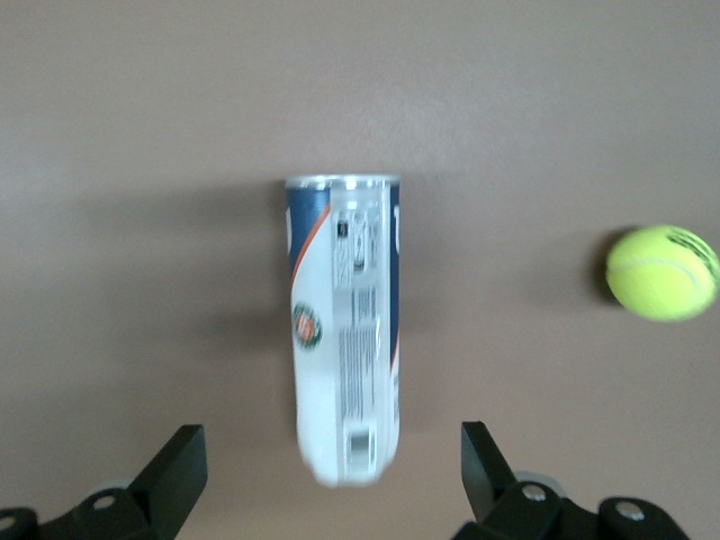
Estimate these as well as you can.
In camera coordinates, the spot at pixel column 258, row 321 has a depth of 335 mm.
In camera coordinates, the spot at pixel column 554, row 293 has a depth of 341 mm.
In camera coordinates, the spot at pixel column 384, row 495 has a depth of 378 mm.
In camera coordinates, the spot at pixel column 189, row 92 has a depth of 295 mm.
